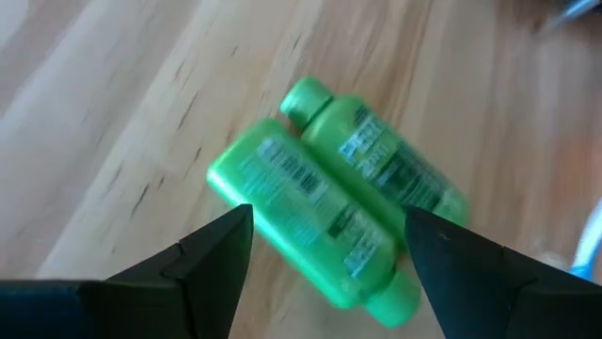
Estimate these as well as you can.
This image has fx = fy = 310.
The true width of the green Pert bottle @ x=326, y=235 is 0.036 metres.
The overall length of the green Pert bottle @ x=326, y=235 works out to 0.100 metres.
In camera coordinates, the green Pert bottle @ x=326, y=235 has a depth of 0.119 metres.
